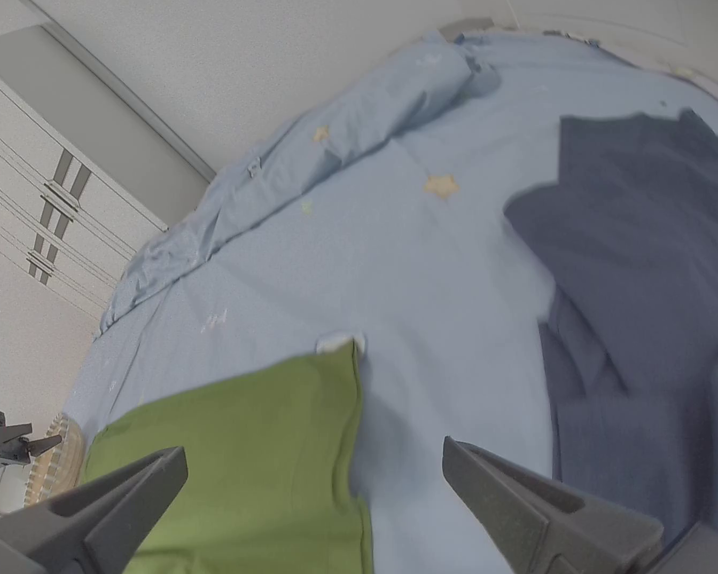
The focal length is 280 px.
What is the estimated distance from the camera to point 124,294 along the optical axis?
0.728 metres

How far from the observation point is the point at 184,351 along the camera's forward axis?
0.346 meters

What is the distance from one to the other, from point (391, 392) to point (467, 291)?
0.087m

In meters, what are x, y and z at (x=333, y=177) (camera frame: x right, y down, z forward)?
(-0.039, -0.182, 0.446)

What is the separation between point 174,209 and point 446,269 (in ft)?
4.692

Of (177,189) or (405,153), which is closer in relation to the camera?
(405,153)

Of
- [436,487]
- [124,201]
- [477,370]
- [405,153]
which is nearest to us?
[436,487]

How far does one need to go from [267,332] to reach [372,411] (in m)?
0.152

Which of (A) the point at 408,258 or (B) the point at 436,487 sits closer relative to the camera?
(B) the point at 436,487

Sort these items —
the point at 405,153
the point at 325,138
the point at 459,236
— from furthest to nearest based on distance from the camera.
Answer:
the point at 325,138 > the point at 405,153 > the point at 459,236

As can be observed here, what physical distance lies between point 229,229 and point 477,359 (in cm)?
50.3

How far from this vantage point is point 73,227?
3.349 ft

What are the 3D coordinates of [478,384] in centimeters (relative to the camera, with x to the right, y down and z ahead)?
(7.1, 5.4, 15.1)

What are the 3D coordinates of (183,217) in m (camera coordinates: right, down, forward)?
(-0.876, -0.375, 1.214)

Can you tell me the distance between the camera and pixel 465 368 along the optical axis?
6.33 inches

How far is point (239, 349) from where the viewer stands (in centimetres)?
28.1

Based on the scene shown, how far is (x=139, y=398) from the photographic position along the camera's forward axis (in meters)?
0.339

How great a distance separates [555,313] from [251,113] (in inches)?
61.26

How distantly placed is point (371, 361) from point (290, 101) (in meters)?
1.441

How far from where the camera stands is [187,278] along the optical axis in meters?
0.540

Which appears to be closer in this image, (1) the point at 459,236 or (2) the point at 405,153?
(1) the point at 459,236

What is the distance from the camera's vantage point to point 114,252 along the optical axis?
1.192 metres

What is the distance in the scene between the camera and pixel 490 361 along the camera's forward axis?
15.6 cm
